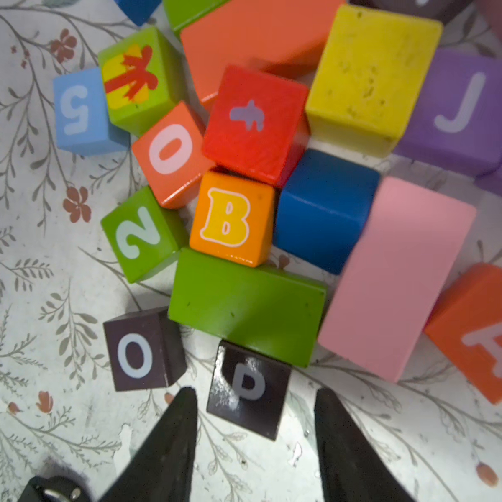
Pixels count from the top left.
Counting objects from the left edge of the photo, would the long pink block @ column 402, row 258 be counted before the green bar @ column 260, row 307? no
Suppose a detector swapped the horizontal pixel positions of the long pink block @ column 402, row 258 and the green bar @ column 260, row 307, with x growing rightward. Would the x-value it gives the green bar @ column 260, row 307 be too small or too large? too large
